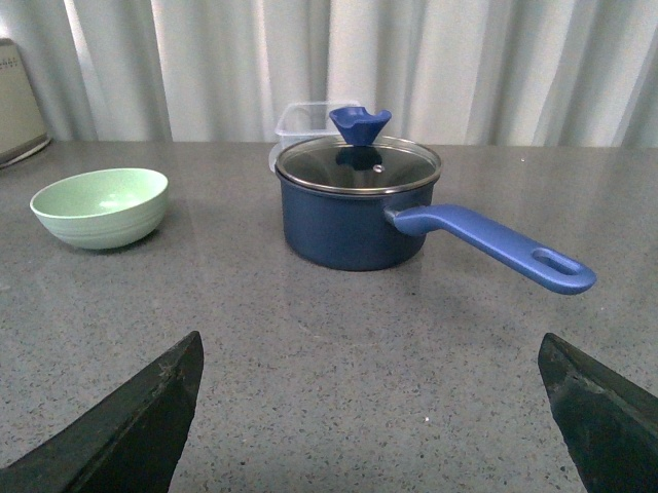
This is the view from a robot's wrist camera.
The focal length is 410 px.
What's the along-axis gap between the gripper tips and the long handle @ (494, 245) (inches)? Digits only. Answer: 6.0
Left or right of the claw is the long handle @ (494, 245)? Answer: right
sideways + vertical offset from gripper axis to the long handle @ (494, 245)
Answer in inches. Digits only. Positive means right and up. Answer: 3.8, -2.3
